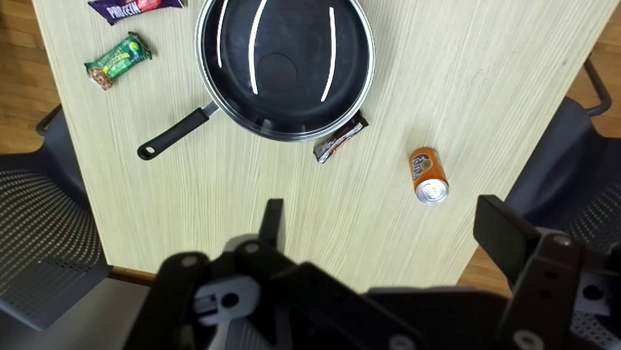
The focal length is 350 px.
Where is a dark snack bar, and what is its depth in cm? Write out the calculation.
Pixel: (356, 123)
Opposite edges: (316, 157), (363, 117)
Apparent span = √((363 − 316)² + (157 − 117)²) = 62 px
True span ≈ 11.8 cm
Distance = focal length × true span ÷ apparent span = 350 × 11.8 ÷ 62 = 66.6 cm
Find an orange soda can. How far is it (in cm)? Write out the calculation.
Pixel: (425, 166)
Opposite edges: (421, 147), (435, 204)
Apparent span = √((435 − 421)² + (204 − 147)²) = 59 px
True span ≈ 11.0 cm
Distance = focal length × true span ÷ apparent span = 350 × 11.0 ÷ 59 = 65.3 cm
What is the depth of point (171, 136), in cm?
61.8
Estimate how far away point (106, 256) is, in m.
0.973
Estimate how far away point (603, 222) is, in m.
0.846
